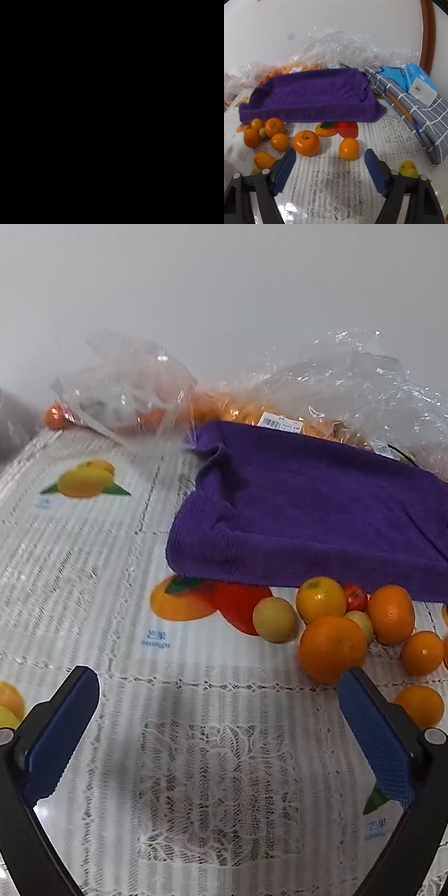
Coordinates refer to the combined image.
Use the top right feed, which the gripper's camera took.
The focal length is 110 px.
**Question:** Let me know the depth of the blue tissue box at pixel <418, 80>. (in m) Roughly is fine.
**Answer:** 0.19 meters

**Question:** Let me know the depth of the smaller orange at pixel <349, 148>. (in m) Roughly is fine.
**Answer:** 0.15 meters

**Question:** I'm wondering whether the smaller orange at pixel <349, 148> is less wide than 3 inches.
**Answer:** Yes

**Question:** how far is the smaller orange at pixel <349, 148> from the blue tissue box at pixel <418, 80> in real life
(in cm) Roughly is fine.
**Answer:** 25 centimeters

